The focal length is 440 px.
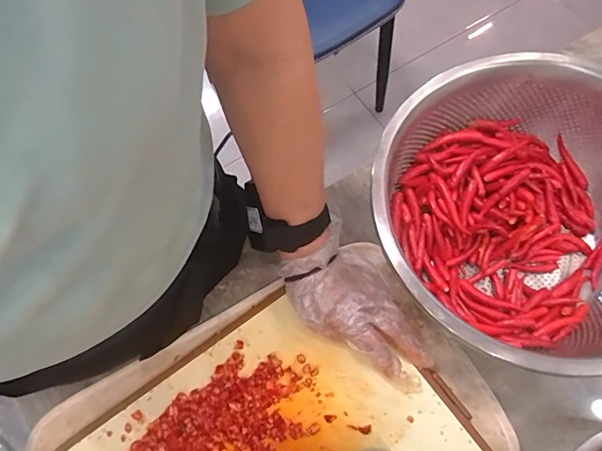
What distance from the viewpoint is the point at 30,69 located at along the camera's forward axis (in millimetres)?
141

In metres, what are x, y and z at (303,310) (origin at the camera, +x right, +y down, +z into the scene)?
(0.002, 0.081, 0.418)

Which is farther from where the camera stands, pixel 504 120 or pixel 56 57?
pixel 504 120

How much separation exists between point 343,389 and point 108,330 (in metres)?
0.223

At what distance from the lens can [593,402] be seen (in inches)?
16.52

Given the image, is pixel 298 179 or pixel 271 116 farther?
pixel 298 179

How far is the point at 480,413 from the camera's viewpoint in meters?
0.416

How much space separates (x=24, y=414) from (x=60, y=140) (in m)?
0.415

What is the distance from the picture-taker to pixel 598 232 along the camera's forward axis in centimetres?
47.7

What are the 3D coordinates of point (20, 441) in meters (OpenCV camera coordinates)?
(-0.279, 0.215, 0.433)

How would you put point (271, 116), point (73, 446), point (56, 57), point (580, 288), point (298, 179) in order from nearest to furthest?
point (56, 57), point (271, 116), point (298, 179), point (73, 446), point (580, 288)

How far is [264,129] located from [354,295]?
173 mm

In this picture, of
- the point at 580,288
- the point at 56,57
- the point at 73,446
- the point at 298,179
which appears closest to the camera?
the point at 56,57

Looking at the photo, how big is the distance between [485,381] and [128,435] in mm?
350

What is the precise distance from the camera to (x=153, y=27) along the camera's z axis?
6.60 inches

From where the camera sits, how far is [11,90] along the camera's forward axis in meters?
0.141

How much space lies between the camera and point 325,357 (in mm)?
436

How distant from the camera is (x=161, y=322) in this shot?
16.83 inches

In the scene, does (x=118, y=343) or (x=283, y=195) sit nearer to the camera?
(x=283, y=195)

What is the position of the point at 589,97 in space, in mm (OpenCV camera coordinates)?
(276, -122, 432)

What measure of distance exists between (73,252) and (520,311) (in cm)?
40.5

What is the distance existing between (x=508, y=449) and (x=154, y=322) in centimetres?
35.2

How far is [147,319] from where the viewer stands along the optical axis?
1.397ft
